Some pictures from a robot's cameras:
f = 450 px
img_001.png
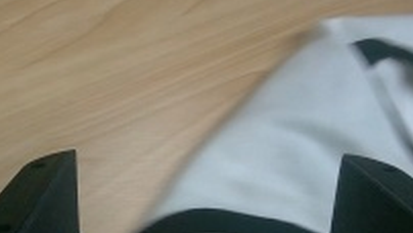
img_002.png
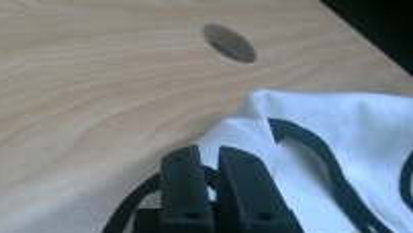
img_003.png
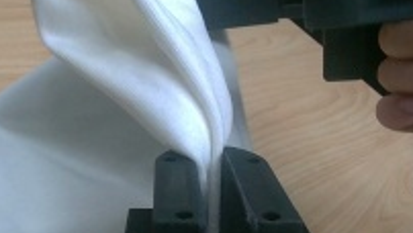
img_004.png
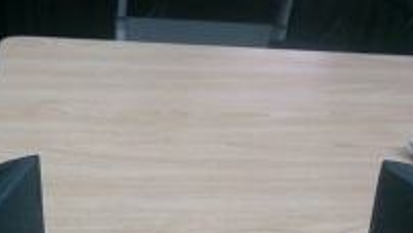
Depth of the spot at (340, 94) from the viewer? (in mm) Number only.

478

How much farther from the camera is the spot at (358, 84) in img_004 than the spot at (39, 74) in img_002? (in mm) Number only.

280

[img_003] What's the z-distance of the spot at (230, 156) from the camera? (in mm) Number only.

106

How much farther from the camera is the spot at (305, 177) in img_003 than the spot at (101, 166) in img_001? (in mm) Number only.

195

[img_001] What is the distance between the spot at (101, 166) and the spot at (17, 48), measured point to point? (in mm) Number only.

63

